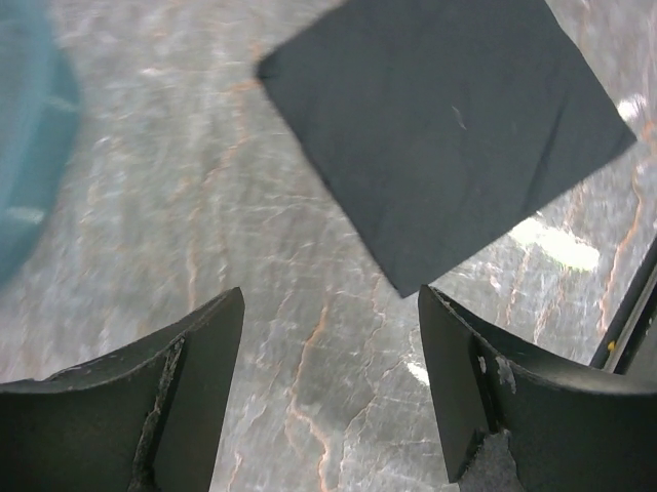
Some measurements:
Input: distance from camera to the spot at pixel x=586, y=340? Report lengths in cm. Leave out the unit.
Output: 28.0
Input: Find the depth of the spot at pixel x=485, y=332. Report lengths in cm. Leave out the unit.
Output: 10.2
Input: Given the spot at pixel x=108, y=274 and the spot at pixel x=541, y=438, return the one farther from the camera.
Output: spot at pixel x=108, y=274
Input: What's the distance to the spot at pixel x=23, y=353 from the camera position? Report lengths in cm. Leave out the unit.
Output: 28.3
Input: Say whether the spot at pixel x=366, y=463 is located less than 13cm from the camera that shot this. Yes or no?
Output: No
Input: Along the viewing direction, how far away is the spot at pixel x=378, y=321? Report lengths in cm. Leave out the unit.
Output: 28.1
